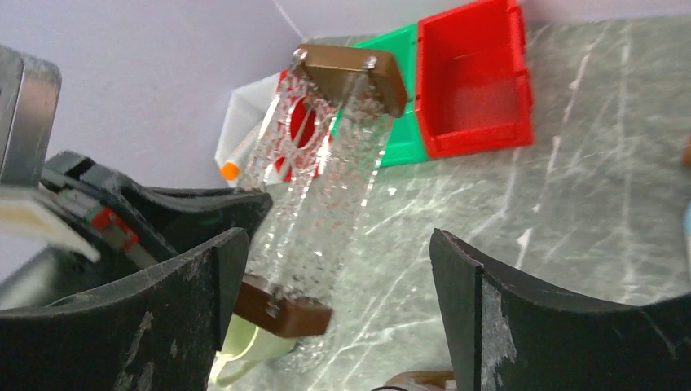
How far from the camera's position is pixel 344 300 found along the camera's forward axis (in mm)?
464

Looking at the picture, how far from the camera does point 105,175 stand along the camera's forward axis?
141mm

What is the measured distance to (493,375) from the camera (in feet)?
0.28

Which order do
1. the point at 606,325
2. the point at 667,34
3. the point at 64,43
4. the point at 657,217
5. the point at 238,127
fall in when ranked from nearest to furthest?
the point at 606,325 → the point at 657,217 → the point at 667,34 → the point at 64,43 → the point at 238,127

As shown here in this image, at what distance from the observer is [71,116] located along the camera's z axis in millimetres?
477

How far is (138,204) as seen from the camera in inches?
5.88

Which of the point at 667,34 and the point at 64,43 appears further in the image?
the point at 64,43

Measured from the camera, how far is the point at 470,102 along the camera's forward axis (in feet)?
1.54

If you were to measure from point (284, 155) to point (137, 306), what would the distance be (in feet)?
0.64

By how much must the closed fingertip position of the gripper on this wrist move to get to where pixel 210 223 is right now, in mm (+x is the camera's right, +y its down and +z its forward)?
(-74, -2, 49)

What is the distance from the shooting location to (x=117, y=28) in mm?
497

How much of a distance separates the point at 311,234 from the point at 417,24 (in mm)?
364

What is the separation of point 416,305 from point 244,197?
0.27m

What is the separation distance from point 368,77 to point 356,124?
0.103 feet

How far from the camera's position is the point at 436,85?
0.47m

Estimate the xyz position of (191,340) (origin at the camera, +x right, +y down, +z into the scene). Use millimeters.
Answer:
(-44, 41, 97)

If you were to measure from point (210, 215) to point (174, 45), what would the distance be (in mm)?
486

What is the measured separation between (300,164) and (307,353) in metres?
0.30

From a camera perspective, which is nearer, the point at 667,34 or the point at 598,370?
the point at 598,370

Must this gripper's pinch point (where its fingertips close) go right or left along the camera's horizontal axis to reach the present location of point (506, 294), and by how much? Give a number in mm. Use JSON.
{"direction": "right", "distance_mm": 40}

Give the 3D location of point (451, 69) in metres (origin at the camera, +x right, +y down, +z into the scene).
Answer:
(0.142, -0.176, 0.499)

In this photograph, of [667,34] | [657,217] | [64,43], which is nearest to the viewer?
[657,217]

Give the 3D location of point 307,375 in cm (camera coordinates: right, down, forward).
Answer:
(-5.7, 23.5, 45.4)

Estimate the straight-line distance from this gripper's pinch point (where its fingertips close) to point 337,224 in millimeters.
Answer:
89

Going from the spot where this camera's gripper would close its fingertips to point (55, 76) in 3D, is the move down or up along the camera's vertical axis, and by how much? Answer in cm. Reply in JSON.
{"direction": "up", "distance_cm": 5.5}

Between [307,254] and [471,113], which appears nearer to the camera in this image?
[307,254]

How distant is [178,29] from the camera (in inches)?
22.04
